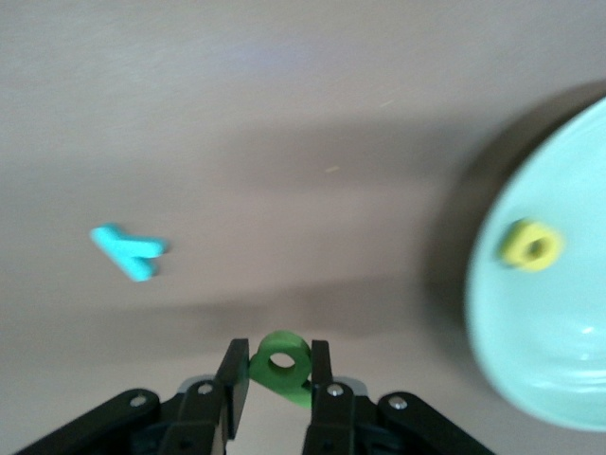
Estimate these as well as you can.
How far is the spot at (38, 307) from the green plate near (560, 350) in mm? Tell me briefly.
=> Estimated: 301 mm.
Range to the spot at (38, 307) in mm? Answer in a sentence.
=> The camera is 203 mm from the spot at (38, 307).
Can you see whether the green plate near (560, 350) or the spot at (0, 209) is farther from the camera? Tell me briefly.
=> Looks like the green plate near (560, 350).
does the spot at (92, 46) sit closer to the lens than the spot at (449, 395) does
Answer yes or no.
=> Yes.
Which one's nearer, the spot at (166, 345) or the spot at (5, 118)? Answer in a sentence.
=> The spot at (5, 118) is the nearer one.
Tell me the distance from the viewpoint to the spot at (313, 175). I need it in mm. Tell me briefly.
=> Around 184 mm.
